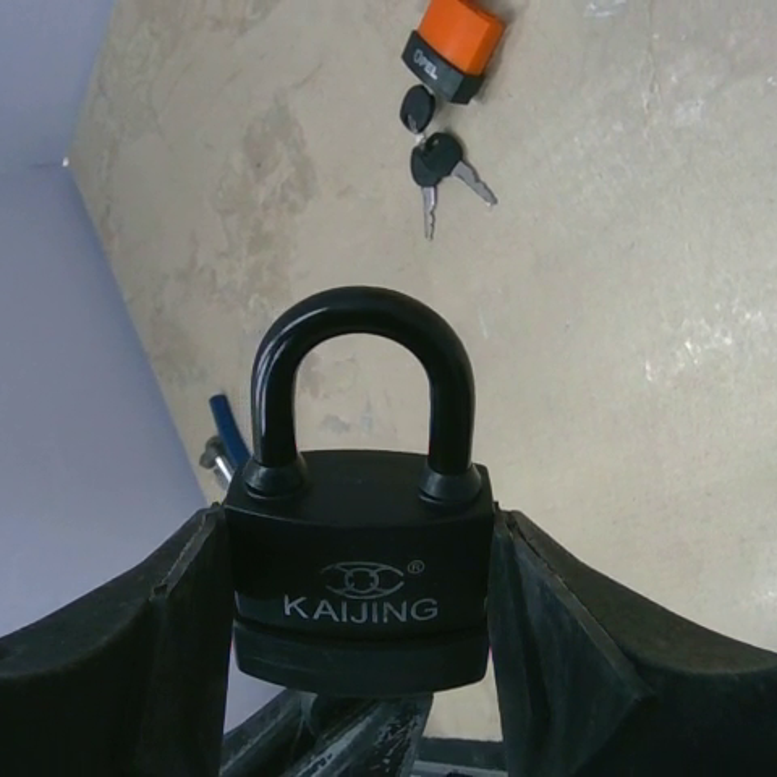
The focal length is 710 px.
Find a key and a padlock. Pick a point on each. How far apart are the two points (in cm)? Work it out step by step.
Key: at (416, 104), depth ≈ 38.4 cm
Padlock: at (360, 525), depth ≈ 13.4 cm
Difference in the image plane ≈ 18.6 cm
Depth difference = 38.4 − 13.4 = 25.0 cm
Straight-line distance = √(difference in the image plane² + depth difference²) = √(18.6² + 25.0²) = 31.2 cm
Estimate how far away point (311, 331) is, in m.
0.125
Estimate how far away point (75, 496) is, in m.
0.732
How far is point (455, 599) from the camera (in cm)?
14.1
